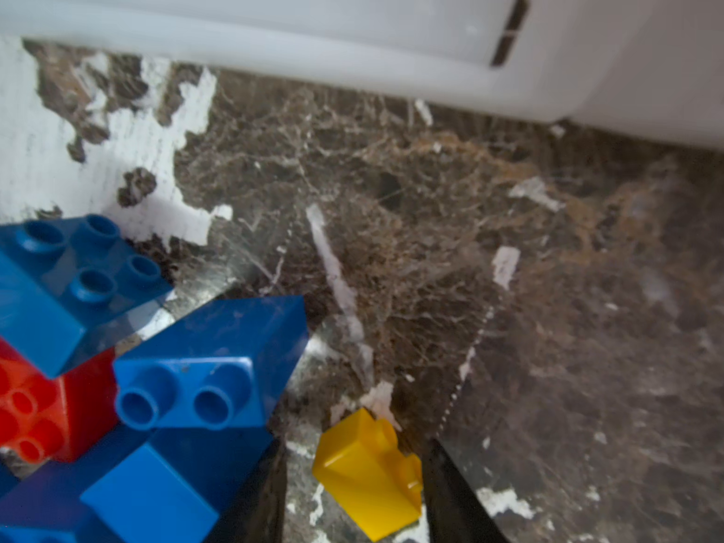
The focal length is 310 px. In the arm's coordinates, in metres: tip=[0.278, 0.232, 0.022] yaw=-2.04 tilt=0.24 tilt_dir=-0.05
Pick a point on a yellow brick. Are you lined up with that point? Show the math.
Yellow brick: pixel (362, 469)
Where the gripper would land: (352, 458)
Error right in the image ~ 0.003 m
Error up in the image ~ -0.002 m
Image right, in the arm's axes = (cos(yaw), sin(yaw)) = (cos(-2.04), sin(-2.04)) = (-0.452, -0.892)
Image up, in the arm's axes = (-sin(yaw), cos(yaw)) = (0.892, -0.452)
Move = error right * image right + error up * image up = 0.003 * (-0.452, -0.892) + (-0.002) * (0.892, -0.452) = (-0.003, -0.002) m
Goal = tip + move = (0.278, 0.232) + (-0.003, -0.002) = (0.275, 0.230) m
Length of the move = sqrt((-0.003)**2 + (-0.002)**2) = 0.004 m
Lined up (within 0.02 m)? 0.004 < 0.02, so yes
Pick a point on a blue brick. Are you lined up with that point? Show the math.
Blue brick: pixel (164, 496)
Where the gripper would land: (352, 458)
Error right in the image ~ -0.048 m
Error up in the image ~ 0.000 m
Image right, in the arm's axes = (cos(yaw), sin(yaw)) = (cos(-2.04), sin(-2.04)) = (-0.452, -0.892)
Image up, in the arm's axes = (-sin(yaw), cos(yaw)) = (0.892, -0.452)
Move = error right * image right + error up * image up = -0.048 * (-0.452, -0.892) + 0.000 * (0.892, -0.452) = (0.022, 0.043) m
Goal = tip + move = (0.278, 0.232) + (0.022, 0.043) = (0.300, 0.275) m
Length of the move = sqrt(0.022**2 + 0.043**2) = 0.048 m
Lined up (within 0.02 m)? 0.048 >= 0.02, so no
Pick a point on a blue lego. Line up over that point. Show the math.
Blue lego: pixel (52, 281)
Where the gripper would land: (352, 458)
Error right in the image ~ -0.070 m
Error up in the image ~ 0.053 m
Image right, in the arm's axes = (cos(yaw), sin(yaw)) = (cos(-2.04), sin(-2.04)) = (-0.452, -0.892)
Image up, in the arm's axes = (-sin(yaw), cos(yaw)) = (0.892, -0.452)
Move = error right * image right + error up * image up = -0.070 * (-0.452, -0.892) + 0.053 * (0.892, -0.452) = (0.079, 0.038) m
Goal = tip + move = (0.278, 0.232) + (0.079, 0.038) = (0.357, 0.270) m
Length of the move = sqrt(0.079**2 + 0.038**2) = 0.088 m
Already lined up (within 0.02 m)? 0.088 >= 0.02, so no
